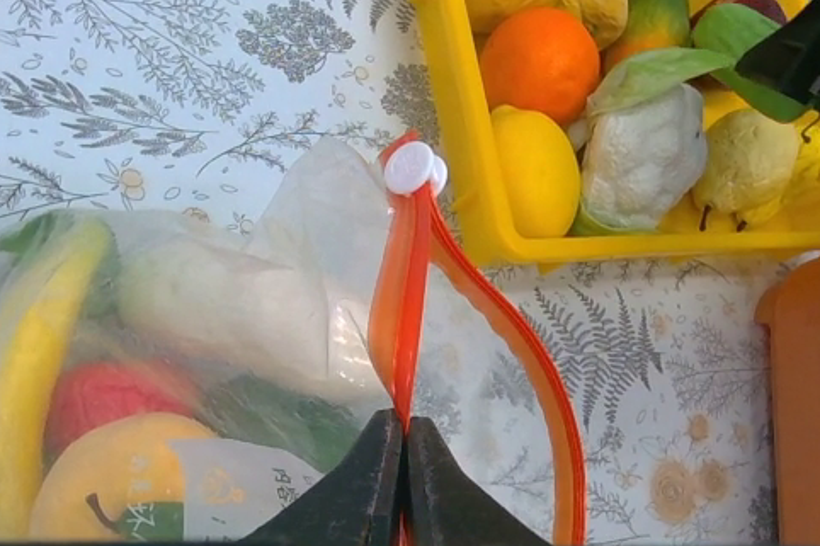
[INFO] real distance the yellow fruit near 538,164 to the green vegetable near 652,72: 8.1 cm
[INFO] lens-to-green vegetable near 652,72 distance: 37.6 cm
[INFO] object width the green vegetable near 652,72: 2.6 cm
